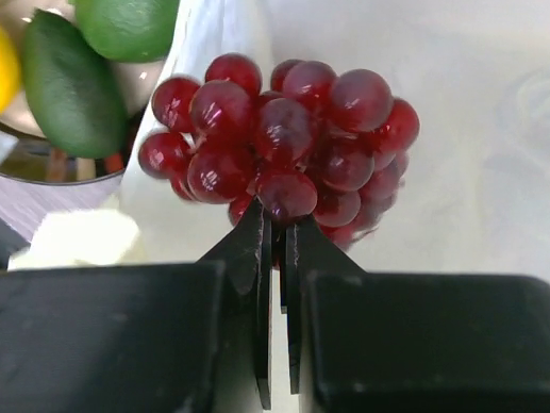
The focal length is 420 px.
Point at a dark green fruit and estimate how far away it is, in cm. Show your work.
Position in the image: (75, 101)
Endpoints: (35, 14), (102, 157)
Apparent size = sqrt((102 - 35)^2 + (157 - 14)^2) = 158 px
True size ≈ 10.0 cm
Distance = focal length * true size / apparent size = 420 * 10.0 / 158 = 26.6 cm
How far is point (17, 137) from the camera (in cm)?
29.7
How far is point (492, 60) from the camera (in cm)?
30.0
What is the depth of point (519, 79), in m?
0.30
